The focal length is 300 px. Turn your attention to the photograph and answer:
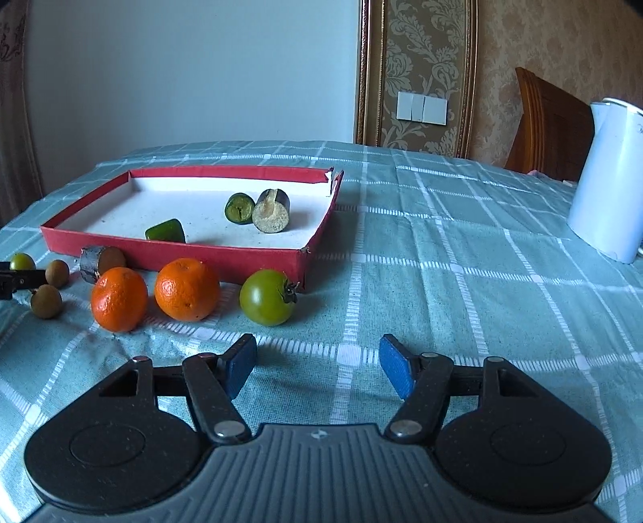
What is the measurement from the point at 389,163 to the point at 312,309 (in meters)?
0.414

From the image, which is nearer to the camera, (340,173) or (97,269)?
(97,269)

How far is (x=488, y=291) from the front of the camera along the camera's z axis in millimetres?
220

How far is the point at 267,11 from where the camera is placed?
64.9 cm

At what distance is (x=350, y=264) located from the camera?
246mm

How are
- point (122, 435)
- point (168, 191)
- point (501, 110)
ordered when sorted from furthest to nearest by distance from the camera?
point (501, 110)
point (168, 191)
point (122, 435)

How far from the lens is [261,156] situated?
52.9 centimetres

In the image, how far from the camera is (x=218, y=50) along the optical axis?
703 mm

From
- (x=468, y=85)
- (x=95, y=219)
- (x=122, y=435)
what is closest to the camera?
(x=122, y=435)

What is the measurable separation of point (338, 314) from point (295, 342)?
0.123 feet

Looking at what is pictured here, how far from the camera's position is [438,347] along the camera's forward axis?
0.563ft

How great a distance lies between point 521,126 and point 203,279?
1.172 metres

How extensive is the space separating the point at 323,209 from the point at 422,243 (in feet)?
0.377

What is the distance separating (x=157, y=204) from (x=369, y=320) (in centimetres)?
30.1

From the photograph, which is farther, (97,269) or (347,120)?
(347,120)

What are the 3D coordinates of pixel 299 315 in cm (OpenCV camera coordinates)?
(-1.3, 3.1, 19.5)

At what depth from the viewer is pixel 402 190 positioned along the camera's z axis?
40.2 centimetres

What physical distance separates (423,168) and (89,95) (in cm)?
108.2

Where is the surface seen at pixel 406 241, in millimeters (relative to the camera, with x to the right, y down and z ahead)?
(85, -26, 280)

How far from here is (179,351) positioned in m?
0.164

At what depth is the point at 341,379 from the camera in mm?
155

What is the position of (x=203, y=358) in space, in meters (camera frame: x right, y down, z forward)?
(-0.040, 0.032, 0.097)

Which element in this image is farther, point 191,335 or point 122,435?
point 191,335
